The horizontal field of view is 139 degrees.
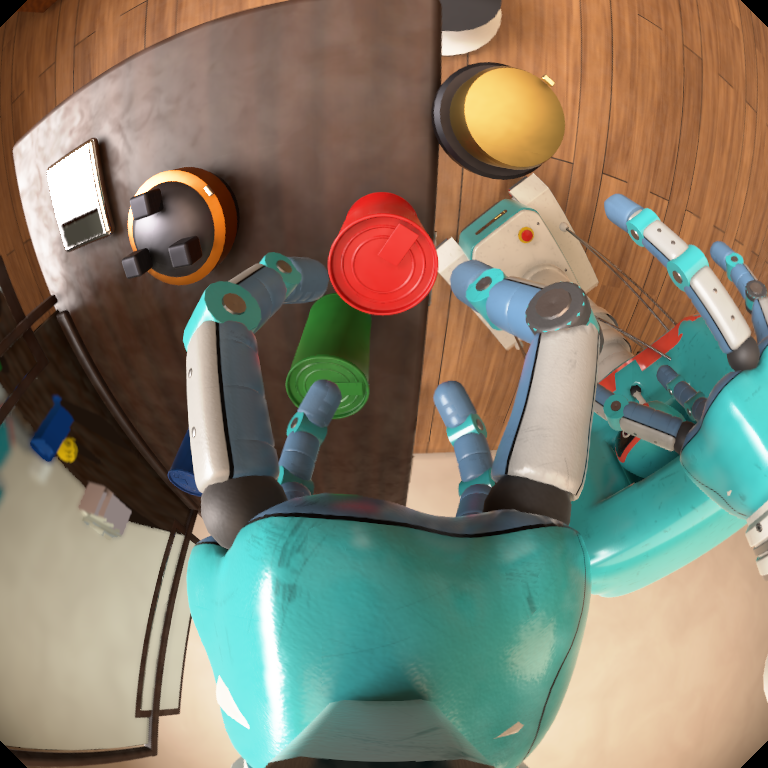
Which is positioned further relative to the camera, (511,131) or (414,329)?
(414,329)

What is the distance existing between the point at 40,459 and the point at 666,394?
3.039ft

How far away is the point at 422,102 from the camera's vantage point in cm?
18.6

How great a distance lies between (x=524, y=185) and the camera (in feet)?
2.43

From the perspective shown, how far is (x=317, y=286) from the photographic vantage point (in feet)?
0.33

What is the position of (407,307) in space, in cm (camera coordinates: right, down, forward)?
(1.5, -5.0, 20.1)

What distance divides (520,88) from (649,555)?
47.0 centimetres

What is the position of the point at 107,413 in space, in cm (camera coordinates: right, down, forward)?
(-48.8, 5.2, 40.6)

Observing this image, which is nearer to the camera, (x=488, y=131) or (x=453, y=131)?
(x=488, y=131)

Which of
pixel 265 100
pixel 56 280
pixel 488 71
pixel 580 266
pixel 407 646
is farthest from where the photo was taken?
pixel 580 266

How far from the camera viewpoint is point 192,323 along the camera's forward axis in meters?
0.06

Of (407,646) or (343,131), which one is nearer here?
(407,646)

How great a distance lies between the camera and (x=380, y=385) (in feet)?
1.29

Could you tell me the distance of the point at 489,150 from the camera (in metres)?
0.17

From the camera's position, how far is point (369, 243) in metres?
0.18

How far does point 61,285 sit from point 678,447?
0.63 meters

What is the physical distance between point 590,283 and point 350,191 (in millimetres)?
1024

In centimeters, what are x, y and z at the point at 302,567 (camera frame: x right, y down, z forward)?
(-0.8, 1.9, 2.8)

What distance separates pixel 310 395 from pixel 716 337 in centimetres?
17.7

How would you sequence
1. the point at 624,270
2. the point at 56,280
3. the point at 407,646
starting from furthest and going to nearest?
the point at 624,270, the point at 56,280, the point at 407,646

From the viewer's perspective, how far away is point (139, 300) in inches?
11.63

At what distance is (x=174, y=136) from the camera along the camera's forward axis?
0.18 m

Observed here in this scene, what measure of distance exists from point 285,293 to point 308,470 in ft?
0.24
